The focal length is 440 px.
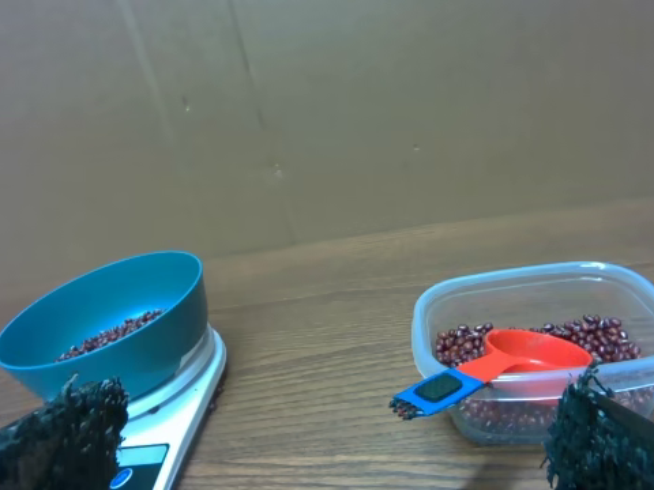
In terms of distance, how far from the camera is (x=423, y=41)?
517mm

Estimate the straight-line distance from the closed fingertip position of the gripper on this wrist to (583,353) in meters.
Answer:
0.247

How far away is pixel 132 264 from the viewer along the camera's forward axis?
452 millimetres

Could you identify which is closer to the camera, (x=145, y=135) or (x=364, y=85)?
(x=364, y=85)

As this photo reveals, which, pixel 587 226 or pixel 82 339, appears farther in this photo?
pixel 587 226

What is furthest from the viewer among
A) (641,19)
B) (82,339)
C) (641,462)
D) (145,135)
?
(145,135)

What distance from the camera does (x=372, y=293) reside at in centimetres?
49.1

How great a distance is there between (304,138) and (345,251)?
0.161 m

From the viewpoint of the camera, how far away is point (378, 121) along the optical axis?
56.6 cm

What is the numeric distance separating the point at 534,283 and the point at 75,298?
0.412 metres

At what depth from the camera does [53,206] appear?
0.700 m

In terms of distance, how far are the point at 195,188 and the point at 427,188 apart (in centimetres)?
33.0

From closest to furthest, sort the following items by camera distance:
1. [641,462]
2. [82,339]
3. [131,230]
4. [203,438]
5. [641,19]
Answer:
1. [641,462]
2. [203,438]
3. [82,339]
4. [641,19]
5. [131,230]

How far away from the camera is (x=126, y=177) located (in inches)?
25.93

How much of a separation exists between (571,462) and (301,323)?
39.2 cm

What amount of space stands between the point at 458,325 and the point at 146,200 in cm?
51.3

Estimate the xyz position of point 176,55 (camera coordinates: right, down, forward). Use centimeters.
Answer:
(-19.2, -24.3, 57.0)

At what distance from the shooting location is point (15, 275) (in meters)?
0.774

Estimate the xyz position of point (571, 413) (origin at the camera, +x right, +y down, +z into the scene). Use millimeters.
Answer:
(50, 34, 87)

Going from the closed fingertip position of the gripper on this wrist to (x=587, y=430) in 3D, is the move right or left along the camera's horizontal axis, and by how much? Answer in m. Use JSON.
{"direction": "right", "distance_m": 0.046}

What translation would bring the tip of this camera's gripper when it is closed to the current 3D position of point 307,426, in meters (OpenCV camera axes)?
(-0.018, 0.105, 0.245)

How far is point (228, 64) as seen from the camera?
0.565 meters

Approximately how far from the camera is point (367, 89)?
55.1 cm

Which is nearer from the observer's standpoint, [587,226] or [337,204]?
[587,226]

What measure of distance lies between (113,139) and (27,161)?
0.495ft

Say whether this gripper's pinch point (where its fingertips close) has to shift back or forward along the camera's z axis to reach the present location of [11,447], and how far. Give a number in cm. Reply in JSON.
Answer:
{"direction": "back", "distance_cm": 2.9}

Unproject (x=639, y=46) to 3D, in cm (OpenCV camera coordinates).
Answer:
(35.5, -22.5, 48.2)
